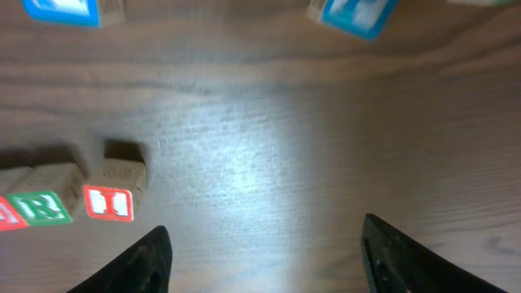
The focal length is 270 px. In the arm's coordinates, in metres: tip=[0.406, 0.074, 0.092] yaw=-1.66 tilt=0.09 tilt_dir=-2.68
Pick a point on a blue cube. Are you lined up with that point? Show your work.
Blue cube: pixel (94, 13)
Where the gripper would land: (251, 125)
Gap right in the picture ≈ -0.070 m
Gap up in the picture ≈ 0.071 m
Picture right, in the arm's axes = (cos(yaw), sin(yaw)) = (cos(-1.66), sin(-1.66)) = (-0.089, -0.996)
Picture up, in the arm's axes = (-sin(yaw), cos(yaw)) = (0.996, -0.089)
Move = gap right × picture right + gap up × picture up = -0.070 × (-0.089, -0.996) + 0.071 × (0.996, -0.089) = (0.077, 0.063) m
Target = tip + move = (0.406, 0.074) + (0.077, 0.063) = (0.483, 0.137) m
Distance to move = √(0.077² + 0.063²) = 0.099 m
Lined up (within 0.02 m)? 0.099 ≥ 0.02, so no
